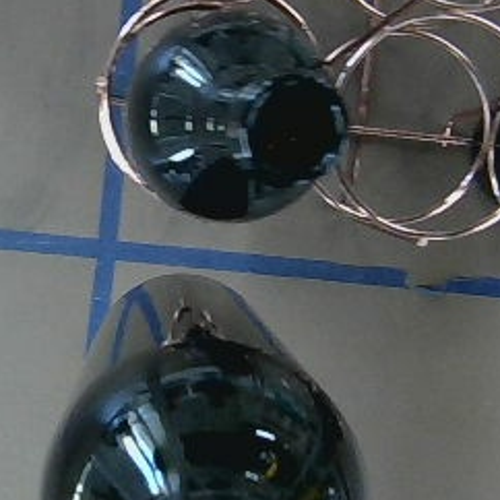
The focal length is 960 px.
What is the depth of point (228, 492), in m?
0.174
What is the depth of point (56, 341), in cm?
48.3
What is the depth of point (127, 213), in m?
0.477
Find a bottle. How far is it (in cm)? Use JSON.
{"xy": [234, 106], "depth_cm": 24.0}
